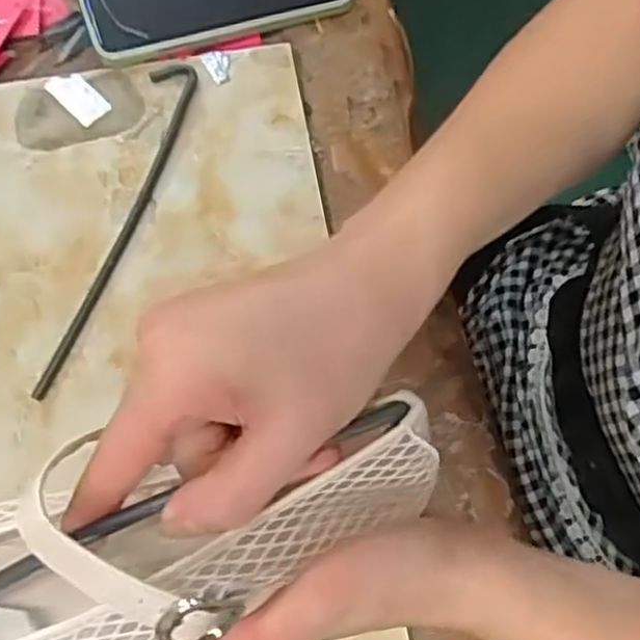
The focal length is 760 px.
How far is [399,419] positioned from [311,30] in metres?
0.323

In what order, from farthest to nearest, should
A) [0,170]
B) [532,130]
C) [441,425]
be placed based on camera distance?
[0,170]
[441,425]
[532,130]

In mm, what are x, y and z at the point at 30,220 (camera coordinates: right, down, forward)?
(-166, -57, 466)

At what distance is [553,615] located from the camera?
27.7 cm

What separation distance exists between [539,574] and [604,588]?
1.28 inches

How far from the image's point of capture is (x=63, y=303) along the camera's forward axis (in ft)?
1.471

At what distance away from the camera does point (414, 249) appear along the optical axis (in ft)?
0.895

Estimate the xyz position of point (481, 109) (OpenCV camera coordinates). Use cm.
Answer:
(6.8, -8.7, 31.8)

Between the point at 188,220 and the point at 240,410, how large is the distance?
0.239 meters

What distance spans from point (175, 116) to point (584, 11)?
0.246m

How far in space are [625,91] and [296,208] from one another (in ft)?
0.674

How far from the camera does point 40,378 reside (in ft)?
1.424

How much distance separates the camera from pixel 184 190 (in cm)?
46.7

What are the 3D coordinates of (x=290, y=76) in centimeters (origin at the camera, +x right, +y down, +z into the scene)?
(-1.7, -15.2, 48.9)

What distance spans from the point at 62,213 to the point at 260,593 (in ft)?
0.925

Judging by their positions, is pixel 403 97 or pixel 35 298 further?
pixel 403 97

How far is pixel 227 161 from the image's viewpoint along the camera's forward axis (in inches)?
18.57

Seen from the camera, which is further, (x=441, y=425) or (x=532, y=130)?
(x=441, y=425)

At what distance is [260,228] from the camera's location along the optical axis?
461mm

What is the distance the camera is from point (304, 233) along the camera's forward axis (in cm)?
45.8

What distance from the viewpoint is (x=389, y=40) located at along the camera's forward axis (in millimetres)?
513

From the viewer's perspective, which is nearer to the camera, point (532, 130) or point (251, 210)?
point (532, 130)

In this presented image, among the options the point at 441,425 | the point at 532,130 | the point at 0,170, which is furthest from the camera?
the point at 0,170
